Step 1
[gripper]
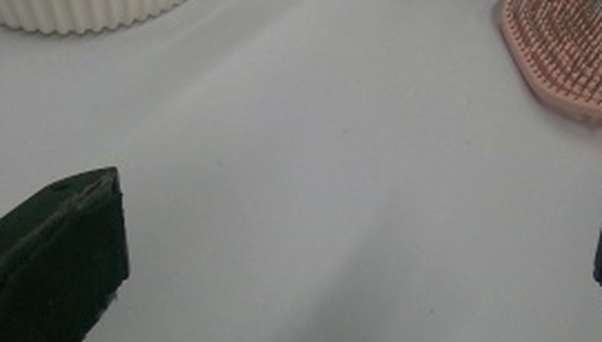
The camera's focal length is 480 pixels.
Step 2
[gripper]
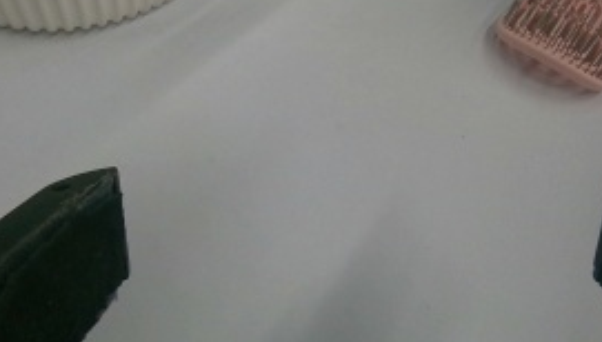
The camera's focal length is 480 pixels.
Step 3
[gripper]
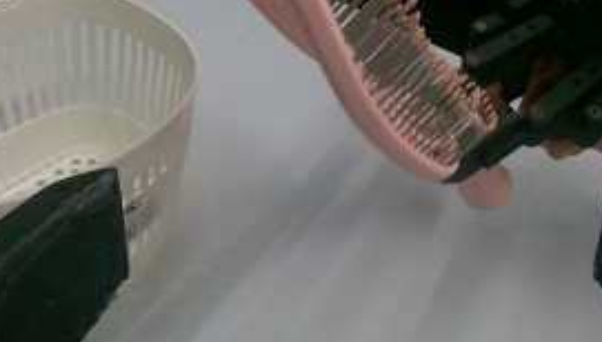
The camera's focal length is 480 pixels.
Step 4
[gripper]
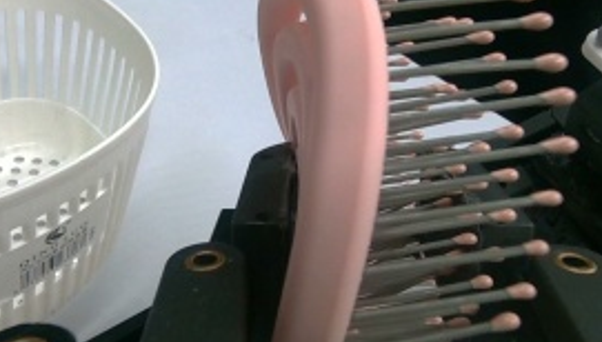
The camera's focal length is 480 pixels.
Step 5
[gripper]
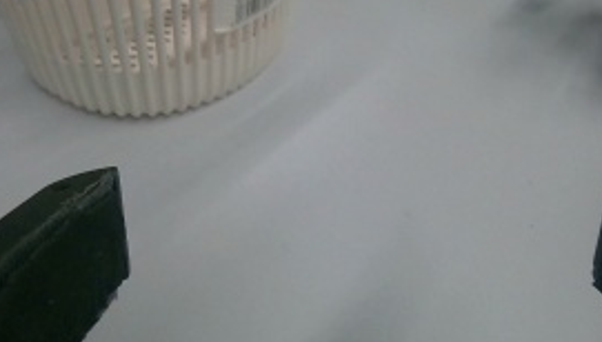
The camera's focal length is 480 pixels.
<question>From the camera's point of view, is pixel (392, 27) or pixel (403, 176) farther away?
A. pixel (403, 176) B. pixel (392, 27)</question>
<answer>B</answer>
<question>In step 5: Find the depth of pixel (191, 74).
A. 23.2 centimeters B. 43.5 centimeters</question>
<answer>A</answer>
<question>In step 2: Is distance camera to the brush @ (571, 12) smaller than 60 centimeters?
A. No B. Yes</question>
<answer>B</answer>
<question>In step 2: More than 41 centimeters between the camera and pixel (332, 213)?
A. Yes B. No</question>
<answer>B</answer>
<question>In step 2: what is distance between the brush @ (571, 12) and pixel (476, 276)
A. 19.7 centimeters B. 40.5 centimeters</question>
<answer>A</answer>
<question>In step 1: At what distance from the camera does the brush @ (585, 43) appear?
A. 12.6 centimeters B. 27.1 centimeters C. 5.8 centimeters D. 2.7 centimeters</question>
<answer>B</answer>
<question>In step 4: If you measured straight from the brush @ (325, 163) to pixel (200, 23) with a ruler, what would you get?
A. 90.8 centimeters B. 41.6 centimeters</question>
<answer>B</answer>
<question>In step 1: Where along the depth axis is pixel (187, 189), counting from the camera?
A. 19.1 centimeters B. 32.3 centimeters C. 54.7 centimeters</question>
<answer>A</answer>
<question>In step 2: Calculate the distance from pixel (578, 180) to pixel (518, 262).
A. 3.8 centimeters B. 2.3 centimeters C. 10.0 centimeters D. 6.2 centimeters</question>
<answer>D</answer>
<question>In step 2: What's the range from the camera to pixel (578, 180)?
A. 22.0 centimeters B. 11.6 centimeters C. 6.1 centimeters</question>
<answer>A</answer>
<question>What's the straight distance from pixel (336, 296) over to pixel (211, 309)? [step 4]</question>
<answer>1.7 centimeters.</answer>
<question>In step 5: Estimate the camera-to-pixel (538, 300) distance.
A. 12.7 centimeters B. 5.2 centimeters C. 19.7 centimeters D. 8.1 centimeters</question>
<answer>C</answer>
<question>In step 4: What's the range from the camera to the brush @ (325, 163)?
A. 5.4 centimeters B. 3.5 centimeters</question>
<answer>A</answer>
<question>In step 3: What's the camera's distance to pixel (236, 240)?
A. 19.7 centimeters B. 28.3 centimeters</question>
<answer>B</answer>
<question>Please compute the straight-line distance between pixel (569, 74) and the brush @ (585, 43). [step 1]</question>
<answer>3.2 centimeters.</answer>
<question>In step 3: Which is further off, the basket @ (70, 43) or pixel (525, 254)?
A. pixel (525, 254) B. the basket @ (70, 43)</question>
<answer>A</answer>
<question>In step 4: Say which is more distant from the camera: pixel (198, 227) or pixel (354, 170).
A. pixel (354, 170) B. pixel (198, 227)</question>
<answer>B</answer>
